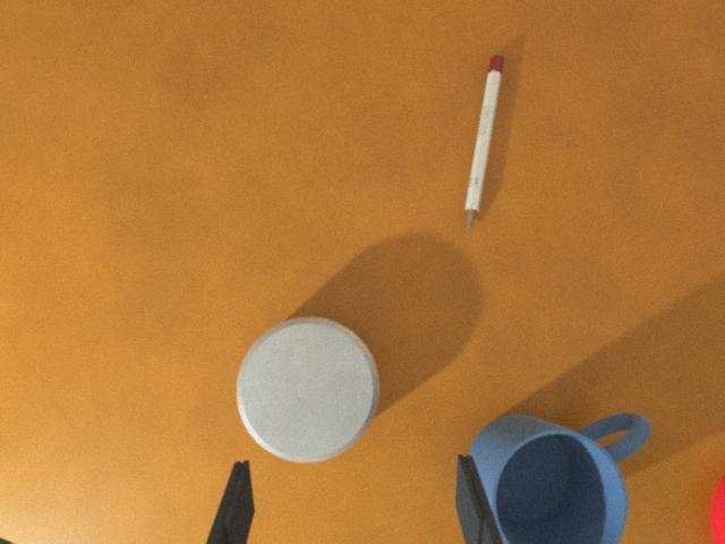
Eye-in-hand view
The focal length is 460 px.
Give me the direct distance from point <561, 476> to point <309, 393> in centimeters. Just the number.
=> 17.6
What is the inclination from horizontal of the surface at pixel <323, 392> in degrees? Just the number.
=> 0
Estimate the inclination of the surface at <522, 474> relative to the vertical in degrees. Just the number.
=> 90
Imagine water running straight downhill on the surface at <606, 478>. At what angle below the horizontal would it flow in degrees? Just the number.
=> 89
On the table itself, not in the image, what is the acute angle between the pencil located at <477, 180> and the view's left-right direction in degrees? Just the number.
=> 79
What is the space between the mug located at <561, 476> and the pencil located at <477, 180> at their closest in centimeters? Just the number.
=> 12.5
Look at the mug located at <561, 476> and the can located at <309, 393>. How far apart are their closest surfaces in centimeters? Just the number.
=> 6.8
